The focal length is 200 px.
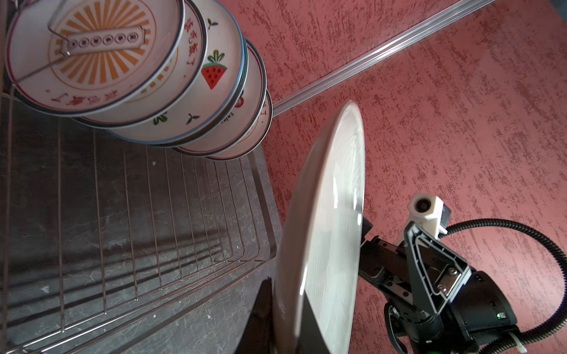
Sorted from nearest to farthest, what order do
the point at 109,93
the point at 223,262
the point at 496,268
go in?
the point at 109,93 < the point at 223,262 < the point at 496,268

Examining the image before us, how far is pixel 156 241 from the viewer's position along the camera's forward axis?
282 millimetres

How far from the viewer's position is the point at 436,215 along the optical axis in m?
0.26

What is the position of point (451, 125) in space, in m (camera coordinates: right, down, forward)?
(0.523, -0.145, 0.609)

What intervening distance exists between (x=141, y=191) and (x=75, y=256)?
3.99 inches

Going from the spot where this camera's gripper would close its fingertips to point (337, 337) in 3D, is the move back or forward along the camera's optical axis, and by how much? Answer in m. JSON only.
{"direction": "forward", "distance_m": 0.068}

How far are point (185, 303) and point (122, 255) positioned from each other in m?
0.11

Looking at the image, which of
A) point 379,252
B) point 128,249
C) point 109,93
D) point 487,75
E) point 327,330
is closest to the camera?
point 327,330

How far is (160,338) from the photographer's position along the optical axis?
24.8 cm

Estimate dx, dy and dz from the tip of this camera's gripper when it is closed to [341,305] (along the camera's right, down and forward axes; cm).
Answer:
(5.4, 5.9, 8.4)

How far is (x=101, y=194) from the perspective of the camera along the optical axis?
9.47 inches

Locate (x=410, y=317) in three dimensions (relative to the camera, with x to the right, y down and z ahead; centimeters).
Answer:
(16.3, 16.8, 25.0)

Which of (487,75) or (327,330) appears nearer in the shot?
(327,330)

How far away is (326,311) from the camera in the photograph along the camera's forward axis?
15.5 cm

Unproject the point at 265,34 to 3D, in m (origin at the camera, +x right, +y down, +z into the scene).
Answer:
(-0.041, -0.344, 0.518)

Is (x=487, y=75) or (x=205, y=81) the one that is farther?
(x=487, y=75)

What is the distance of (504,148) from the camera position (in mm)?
555

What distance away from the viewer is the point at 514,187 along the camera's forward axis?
538mm

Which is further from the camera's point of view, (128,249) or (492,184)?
(492,184)

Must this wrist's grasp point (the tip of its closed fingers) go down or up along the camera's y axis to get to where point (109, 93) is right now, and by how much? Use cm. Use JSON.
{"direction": "up", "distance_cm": 12.3}

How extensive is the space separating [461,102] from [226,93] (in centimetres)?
72.6

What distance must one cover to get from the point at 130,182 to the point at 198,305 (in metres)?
0.20

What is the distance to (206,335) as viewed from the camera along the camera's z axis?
30.5 cm

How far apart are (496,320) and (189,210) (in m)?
0.44

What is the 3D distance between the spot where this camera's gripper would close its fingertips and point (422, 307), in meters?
0.18

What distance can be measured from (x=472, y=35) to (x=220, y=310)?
0.98 metres

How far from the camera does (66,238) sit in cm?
20.1
